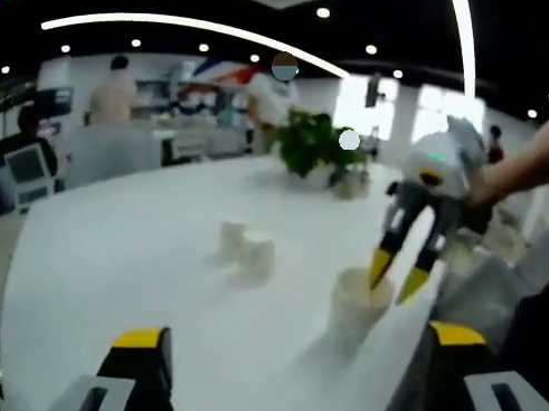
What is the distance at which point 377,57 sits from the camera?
12.983 feet

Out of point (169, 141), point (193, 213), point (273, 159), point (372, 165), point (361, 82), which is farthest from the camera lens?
point (361, 82)

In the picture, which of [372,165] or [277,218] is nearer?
[277,218]

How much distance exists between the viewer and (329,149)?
0.836 m

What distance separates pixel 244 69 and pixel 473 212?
20.623ft

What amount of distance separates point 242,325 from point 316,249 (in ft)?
0.881

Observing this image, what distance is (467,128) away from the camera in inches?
6.15

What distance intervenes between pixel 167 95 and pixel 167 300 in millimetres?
5180

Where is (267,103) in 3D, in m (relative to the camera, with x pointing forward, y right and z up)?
(1.639, -0.058, 0.753)

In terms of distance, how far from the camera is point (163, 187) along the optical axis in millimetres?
831

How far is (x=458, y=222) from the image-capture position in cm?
20.0

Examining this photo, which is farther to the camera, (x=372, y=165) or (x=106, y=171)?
(x=372, y=165)

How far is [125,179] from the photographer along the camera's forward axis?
908 mm

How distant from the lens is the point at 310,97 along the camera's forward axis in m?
6.131

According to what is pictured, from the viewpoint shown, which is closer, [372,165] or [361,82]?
[372,165]

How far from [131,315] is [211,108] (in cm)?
543.5

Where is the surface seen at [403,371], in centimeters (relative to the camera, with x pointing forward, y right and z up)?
(22.7, 17.1, -22.1)

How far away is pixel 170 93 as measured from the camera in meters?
4.356

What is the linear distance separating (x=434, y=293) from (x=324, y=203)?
0.485 meters

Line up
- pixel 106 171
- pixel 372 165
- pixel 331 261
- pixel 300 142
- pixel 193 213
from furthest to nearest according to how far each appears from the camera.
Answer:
pixel 372 165
pixel 106 171
pixel 300 142
pixel 193 213
pixel 331 261

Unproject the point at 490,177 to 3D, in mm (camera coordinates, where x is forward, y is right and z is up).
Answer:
(201, 261, 44)

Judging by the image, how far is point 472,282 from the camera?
294mm

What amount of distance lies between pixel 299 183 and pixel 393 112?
16.253ft
